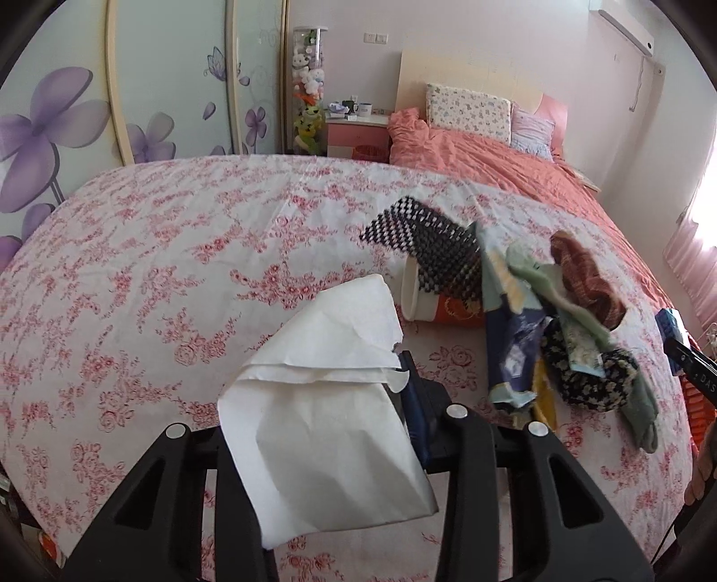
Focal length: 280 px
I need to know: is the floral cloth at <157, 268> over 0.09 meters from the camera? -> Yes.
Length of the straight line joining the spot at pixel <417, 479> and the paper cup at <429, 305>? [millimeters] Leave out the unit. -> 127
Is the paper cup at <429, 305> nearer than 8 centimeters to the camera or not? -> No.
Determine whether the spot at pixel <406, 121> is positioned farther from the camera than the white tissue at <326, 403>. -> Yes.
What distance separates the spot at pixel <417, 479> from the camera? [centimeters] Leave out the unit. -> 6.2
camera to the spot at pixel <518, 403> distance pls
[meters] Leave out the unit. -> 0.112
